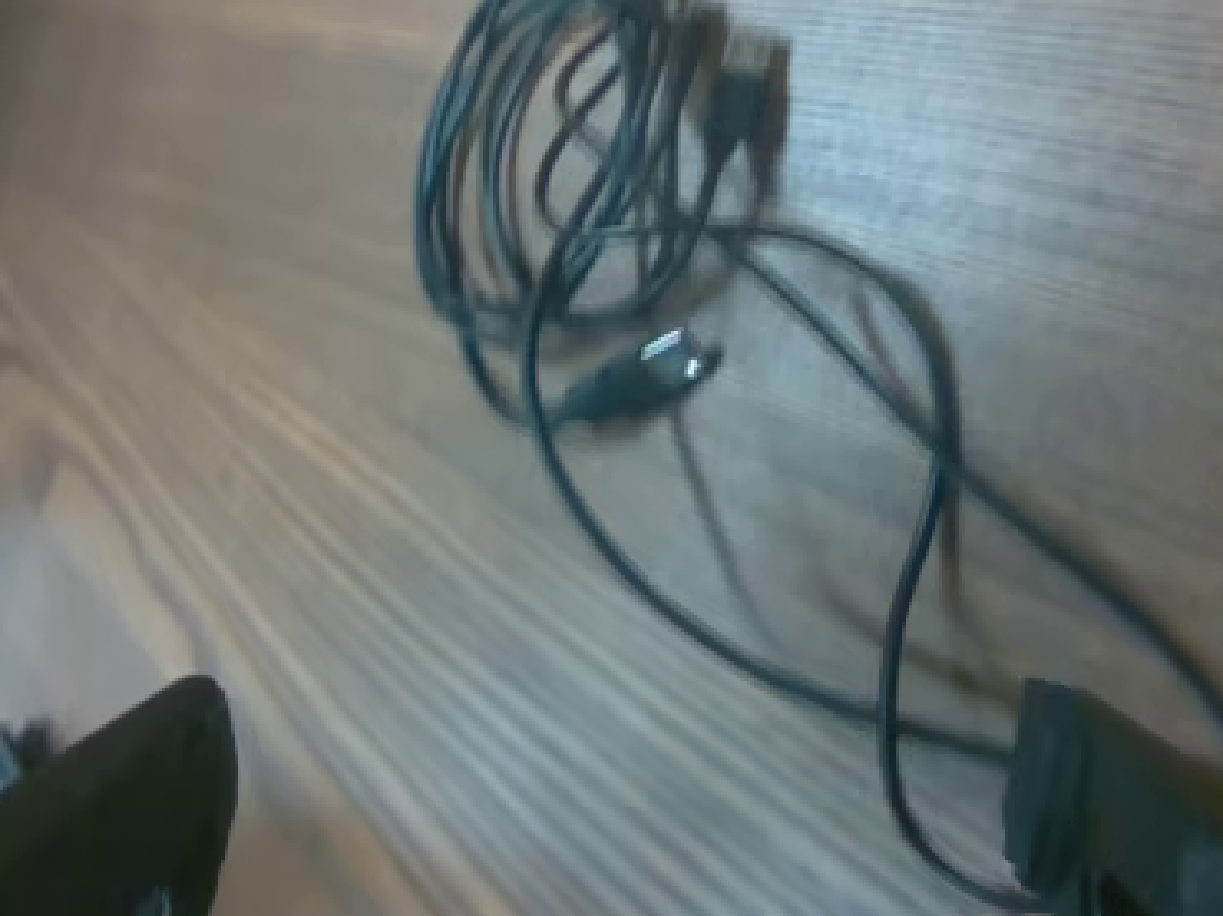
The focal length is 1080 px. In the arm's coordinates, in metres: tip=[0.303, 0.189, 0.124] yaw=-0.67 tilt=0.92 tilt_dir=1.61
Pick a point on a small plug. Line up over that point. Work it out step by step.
Small plug: pixel (636, 388)
Where the gripper would land: (1122, 660)
Gap right in the image ≈ -0.119 m
Gap up in the image ≈ 0.064 m
Image right, in the arm's axes = (cos(yaw), sin(yaw)) = (cos(-0.67), sin(-0.67)) = (0.784, -0.621)
Image up, in the arm's axes = (-sin(yaw), cos(yaw)) = (0.621, 0.784)
Move = gap right * image right + gap up * image up = -0.119 * (0.784, -0.621) + 0.064 * (0.621, 0.784) = (-0.054, 0.124) m
Target = tip + move = (0.303, 0.189) + (-0.054, 0.124) = (0.249, 0.313) m
Distance to move = sqrt((-0.054)^2 + 0.124^2) = 0.135 m
Lined up before moving (within 0.02 m)? 0.135 >= 0.02, so no
